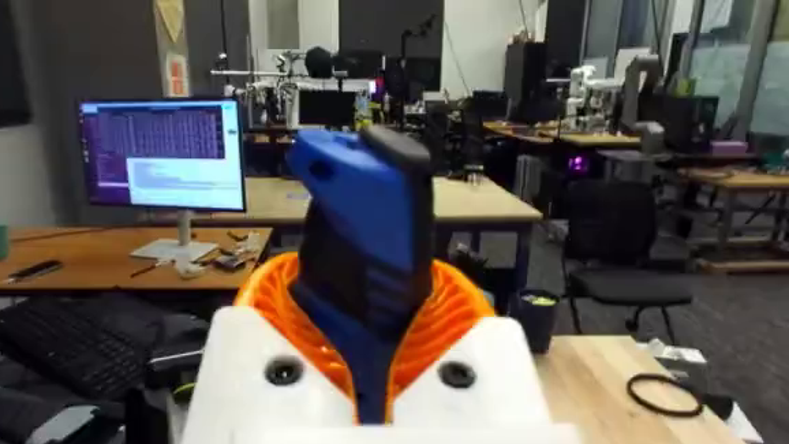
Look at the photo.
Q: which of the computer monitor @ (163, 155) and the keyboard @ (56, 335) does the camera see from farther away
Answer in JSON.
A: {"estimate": "computer monitor"}
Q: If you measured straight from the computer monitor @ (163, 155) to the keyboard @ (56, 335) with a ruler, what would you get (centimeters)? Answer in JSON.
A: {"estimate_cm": 85.5}
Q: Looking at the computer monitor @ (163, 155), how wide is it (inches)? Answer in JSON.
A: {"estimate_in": 14.1}
